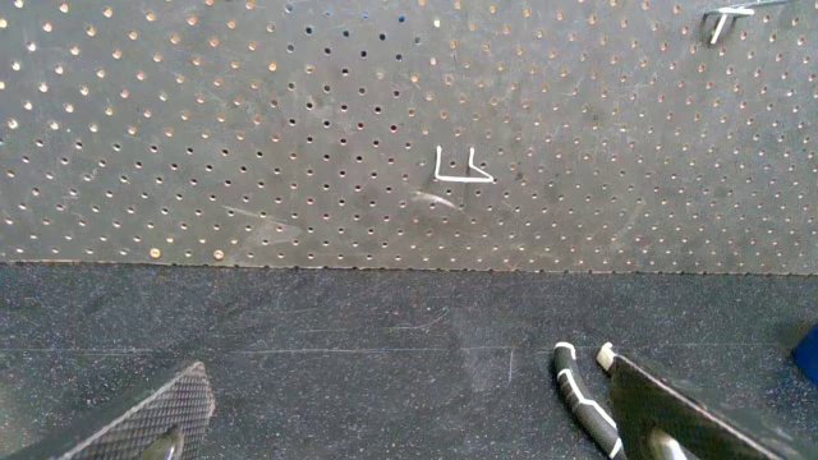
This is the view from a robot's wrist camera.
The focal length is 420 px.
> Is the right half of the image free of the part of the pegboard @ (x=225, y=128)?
yes
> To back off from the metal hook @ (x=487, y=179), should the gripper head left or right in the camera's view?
left
